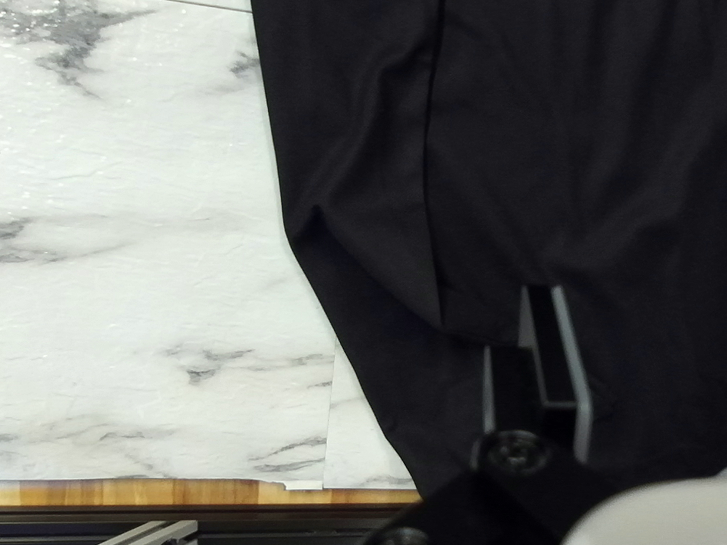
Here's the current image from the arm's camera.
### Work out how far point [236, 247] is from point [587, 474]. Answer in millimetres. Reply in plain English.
About 364 mm apart.

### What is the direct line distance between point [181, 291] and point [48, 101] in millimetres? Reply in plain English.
My estimate is 118 mm.

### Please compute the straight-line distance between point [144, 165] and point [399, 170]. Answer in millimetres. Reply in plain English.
It comes to 138 mm.

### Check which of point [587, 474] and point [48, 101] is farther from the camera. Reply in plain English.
I'd go with point [48, 101].

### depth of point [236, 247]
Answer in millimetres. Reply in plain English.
The camera is 445 mm from point [236, 247].

